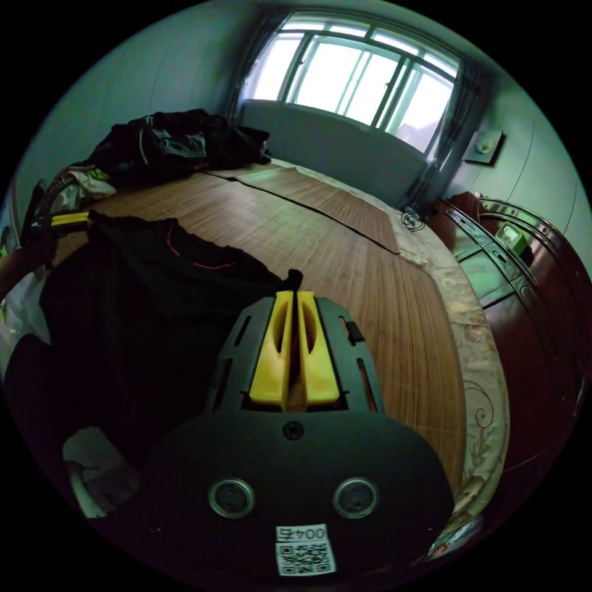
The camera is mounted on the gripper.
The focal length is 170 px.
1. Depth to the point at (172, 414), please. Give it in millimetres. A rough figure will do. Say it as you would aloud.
one hundred seventeen millimetres
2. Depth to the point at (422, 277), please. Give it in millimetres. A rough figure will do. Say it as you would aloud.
five hundred four millimetres
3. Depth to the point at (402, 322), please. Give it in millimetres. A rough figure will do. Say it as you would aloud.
three hundred twenty-six millimetres
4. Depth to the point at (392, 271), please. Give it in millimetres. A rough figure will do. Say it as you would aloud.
four hundred fifty-one millimetres
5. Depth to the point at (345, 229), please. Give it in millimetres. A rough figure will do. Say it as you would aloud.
five hundred twenty-three millimetres
